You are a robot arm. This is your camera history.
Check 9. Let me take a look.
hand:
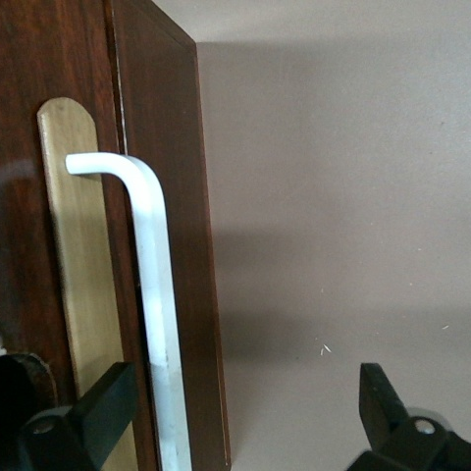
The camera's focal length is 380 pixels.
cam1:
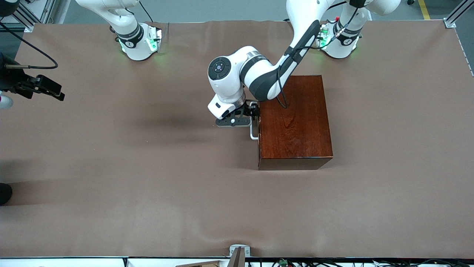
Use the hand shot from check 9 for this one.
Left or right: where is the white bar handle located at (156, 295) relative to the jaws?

left

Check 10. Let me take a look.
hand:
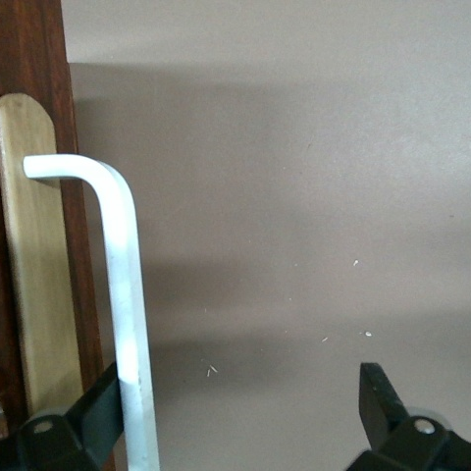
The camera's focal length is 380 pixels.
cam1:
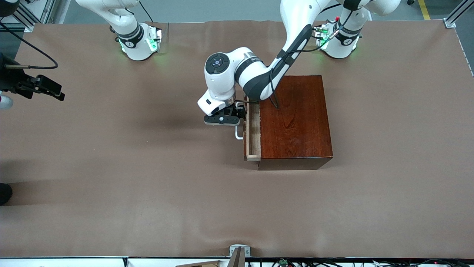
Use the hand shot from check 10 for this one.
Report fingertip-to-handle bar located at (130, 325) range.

~62 millimetres

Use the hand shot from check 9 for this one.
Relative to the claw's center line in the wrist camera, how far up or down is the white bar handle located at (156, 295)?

up by 44 millimetres

